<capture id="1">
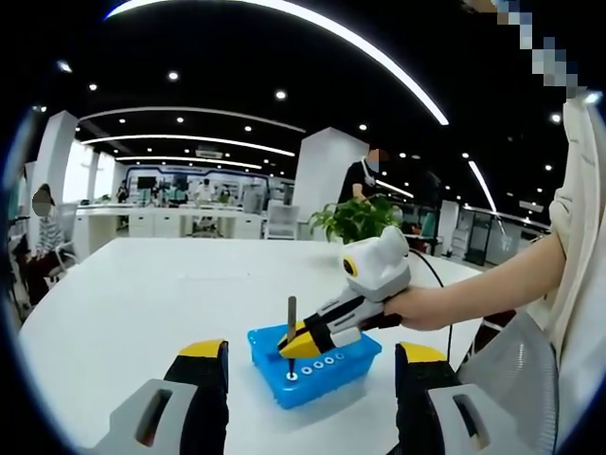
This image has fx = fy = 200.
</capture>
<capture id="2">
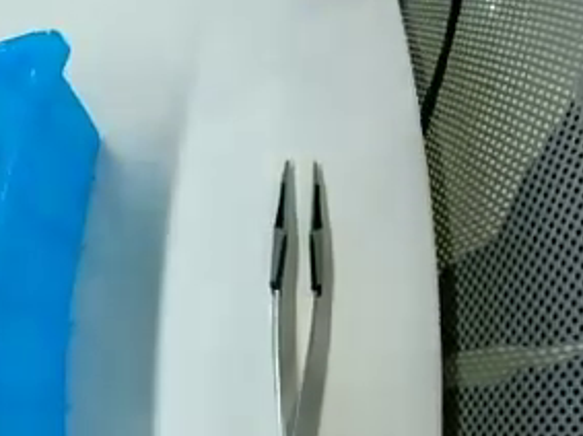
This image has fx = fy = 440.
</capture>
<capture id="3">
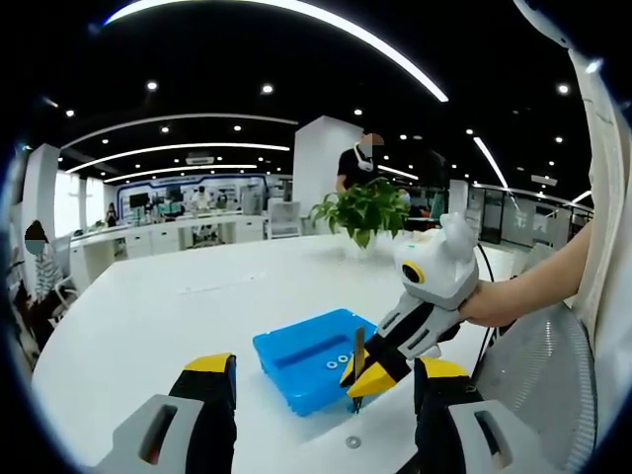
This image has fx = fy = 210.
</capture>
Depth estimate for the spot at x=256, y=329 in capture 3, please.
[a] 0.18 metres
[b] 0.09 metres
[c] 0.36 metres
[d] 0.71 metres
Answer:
c
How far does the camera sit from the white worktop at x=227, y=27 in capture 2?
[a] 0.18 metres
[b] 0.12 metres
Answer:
a
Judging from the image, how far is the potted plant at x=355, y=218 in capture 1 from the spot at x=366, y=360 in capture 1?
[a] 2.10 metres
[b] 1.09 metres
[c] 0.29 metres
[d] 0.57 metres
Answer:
d
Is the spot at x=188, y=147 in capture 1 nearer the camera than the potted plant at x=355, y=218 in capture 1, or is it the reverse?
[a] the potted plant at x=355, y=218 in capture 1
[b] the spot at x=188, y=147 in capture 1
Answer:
a
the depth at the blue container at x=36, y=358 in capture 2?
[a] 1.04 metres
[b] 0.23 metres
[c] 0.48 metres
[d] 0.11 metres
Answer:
d
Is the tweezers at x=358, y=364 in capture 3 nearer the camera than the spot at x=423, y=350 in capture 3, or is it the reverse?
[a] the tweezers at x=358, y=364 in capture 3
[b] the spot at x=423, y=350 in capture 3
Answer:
b
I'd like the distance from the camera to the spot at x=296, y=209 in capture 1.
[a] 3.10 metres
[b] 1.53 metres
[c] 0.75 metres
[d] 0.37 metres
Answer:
a
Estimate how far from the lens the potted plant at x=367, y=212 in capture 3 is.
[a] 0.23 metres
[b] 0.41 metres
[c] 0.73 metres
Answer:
c
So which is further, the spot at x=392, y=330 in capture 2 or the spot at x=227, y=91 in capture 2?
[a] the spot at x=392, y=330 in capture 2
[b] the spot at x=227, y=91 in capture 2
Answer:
b
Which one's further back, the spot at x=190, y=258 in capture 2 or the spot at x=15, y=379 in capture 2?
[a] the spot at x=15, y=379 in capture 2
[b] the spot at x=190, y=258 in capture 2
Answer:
b
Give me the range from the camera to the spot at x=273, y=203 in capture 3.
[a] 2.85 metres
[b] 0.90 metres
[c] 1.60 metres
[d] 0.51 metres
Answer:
a
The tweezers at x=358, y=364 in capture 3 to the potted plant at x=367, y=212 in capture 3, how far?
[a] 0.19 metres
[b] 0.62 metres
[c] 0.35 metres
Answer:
b
